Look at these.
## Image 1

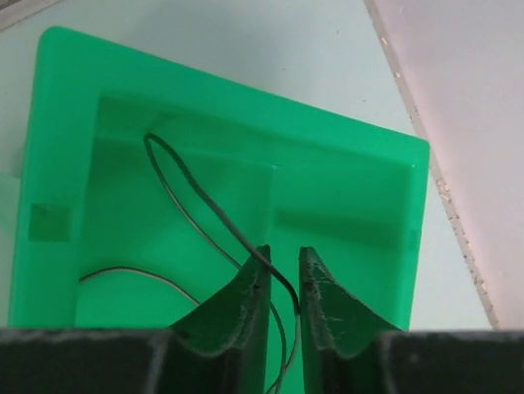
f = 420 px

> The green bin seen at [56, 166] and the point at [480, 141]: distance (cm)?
Roughly 26.5 cm
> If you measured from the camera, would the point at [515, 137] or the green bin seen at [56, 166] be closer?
The green bin seen at [56, 166]
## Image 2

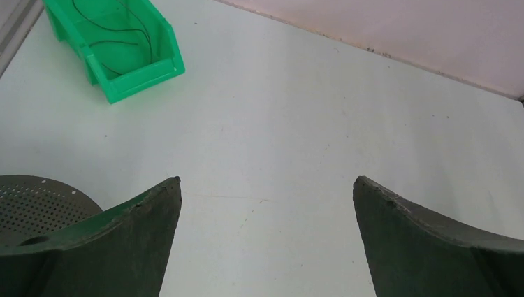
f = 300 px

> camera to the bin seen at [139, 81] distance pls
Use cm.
Roughly 42.1 cm
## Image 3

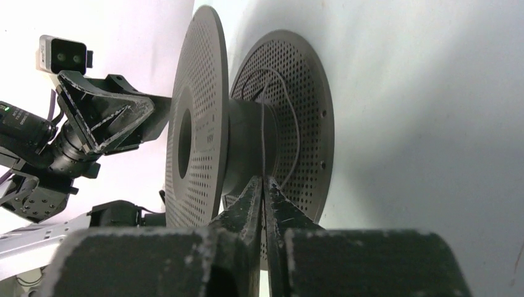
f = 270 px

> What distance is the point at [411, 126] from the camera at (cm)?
Roughly 10.8 cm
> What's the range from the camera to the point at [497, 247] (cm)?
Roughly 7.9 cm
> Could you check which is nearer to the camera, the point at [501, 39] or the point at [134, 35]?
The point at [501, 39]
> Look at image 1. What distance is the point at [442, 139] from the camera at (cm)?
Roughly 28.6 cm
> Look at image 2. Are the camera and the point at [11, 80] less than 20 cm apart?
No
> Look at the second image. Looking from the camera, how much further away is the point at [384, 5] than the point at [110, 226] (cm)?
Roughly 52.0 cm
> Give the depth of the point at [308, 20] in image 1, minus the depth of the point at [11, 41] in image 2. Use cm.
-22.8 cm
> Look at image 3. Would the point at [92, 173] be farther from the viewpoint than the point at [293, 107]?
Yes
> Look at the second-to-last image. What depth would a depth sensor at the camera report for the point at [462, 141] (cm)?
Roughly 64.3 cm
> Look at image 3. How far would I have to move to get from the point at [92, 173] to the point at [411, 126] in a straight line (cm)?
Roughly 41.9 cm
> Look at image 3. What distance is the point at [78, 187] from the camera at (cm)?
Roughly 74.6 cm
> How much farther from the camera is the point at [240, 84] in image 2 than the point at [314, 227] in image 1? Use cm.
34.8 cm
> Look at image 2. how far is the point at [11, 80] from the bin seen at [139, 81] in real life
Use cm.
Roughly 16.2 cm
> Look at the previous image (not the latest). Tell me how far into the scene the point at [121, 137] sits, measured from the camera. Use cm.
Roughly 41.4 cm
